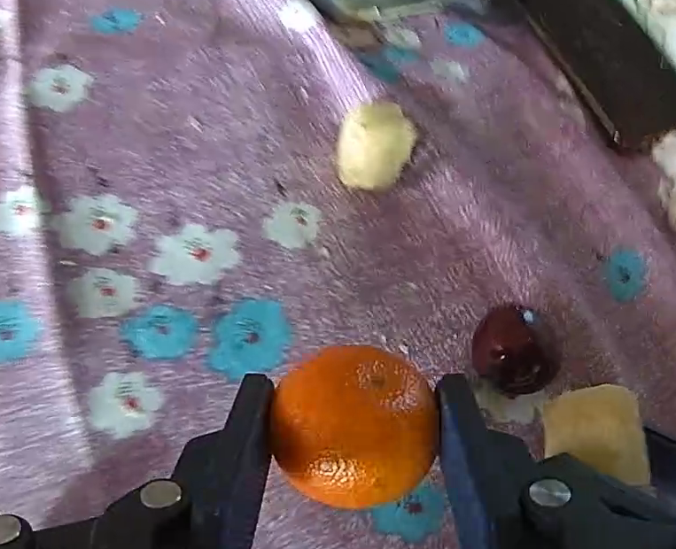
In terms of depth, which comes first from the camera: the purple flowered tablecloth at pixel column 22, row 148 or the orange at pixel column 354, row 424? The orange
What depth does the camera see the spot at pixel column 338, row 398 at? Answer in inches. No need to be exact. Approximately 4 inches
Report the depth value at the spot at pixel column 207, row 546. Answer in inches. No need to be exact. Approximately 3 inches
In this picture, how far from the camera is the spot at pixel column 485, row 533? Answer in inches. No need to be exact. Approximately 3 inches
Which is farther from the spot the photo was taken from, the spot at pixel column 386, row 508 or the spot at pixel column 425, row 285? The spot at pixel column 425, row 285
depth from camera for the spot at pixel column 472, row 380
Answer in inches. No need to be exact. Approximately 6 inches
